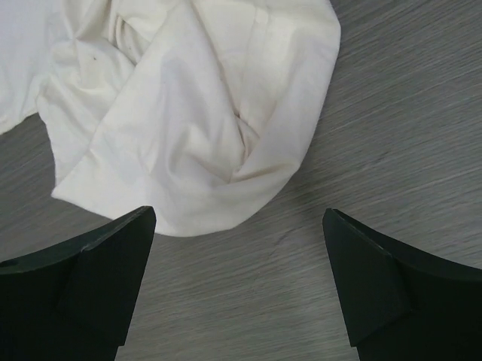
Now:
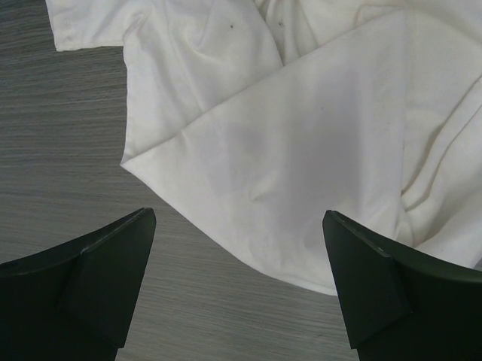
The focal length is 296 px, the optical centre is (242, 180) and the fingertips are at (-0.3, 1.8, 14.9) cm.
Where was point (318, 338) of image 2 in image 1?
[255, 281]
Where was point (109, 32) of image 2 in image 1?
[28, 104]
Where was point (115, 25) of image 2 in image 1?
[30, 97]
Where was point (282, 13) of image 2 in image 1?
[127, 41]
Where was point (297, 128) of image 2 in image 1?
[159, 106]
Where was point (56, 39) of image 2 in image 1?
out of view
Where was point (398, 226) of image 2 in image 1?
[243, 134]
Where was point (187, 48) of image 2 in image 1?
[77, 89]
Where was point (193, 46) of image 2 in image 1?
[78, 85]
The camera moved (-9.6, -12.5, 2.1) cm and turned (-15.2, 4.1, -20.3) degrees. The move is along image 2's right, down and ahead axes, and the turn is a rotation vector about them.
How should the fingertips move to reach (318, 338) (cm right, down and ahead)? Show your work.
Same point in image 1: (255, 281)
Lens distortion: small
With the camera's turn undone = (255, 281) rotated by (15.2, -4.1, 20.3) degrees = (213, 195)
Parallax in y = 195 - 338 = -143 px
Pixels from centre = 195 - 180 = 15 px
Depth = (focal length · move down - pixels from centre · move ahead) / parallax = (296 · (-12.5) - 15 · 2.1) / (-143) = (-3700 - 31.5) / (-143) = -3731.5 / (-143) = 26.1 cm
Right of the camera ≈ 6.9 cm
Down from the camera ≈ 14.1 cm
From the fingertips = (right, down, depth) - fingertips = (6.9, 14.1, 26.1) - (-0.3, 1.8, 14.9) = (7.2, 12.3, 11.2) cm
Between the fingers? no
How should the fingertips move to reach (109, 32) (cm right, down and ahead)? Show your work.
Same point in image 1: (28, 104)
Lens distortion: small
With the camera's turn undone = (28, 104) rotated by (15.2, -4.1, 20.3) degrees = (21, -89)
Parallax in y = -89 - 32 = -121 px
Pixels from centre = -89 - 180 = -269 px
Depth = (focal length · move down - pixels from centre · move ahead) / parallax = (296 · (-12.5) - (-269) · 2.1) / (-121) = (-3700 - (-564.9)) / (-121) = -3135.1 / (-121) = 25.9 cm
Right of the camera ≈ -11.8 cm
Down from the camera ≈ -13.0 cm
From the fingertips = (right, down, depth) - fingertips = (-11.8, -13.0, 25.9) - (-0.3, 1.8, 14.9) = (-11.5, -14.8, 11.0) cm
Between the fingers? no
